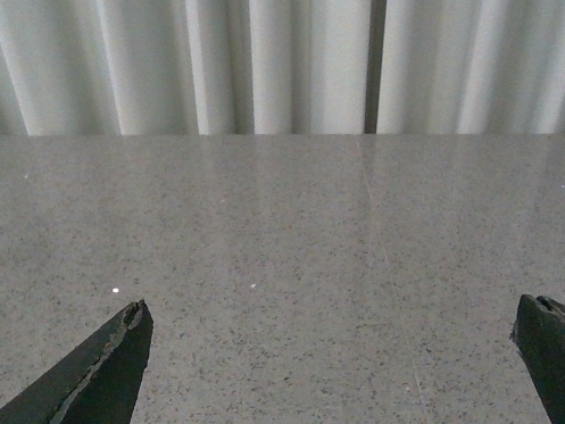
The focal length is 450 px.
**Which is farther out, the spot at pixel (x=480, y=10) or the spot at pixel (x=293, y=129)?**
spot at pixel (x=293, y=129)

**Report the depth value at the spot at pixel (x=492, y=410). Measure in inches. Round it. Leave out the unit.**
10

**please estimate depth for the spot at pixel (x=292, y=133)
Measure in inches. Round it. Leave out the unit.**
27

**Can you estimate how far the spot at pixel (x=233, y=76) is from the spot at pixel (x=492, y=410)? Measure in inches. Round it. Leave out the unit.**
21

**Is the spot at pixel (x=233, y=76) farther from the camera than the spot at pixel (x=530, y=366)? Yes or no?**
yes

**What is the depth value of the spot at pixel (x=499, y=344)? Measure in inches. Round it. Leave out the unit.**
12

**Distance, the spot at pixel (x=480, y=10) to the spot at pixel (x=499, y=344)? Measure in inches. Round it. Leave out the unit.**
18

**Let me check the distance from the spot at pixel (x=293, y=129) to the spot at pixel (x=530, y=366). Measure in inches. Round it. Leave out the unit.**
24

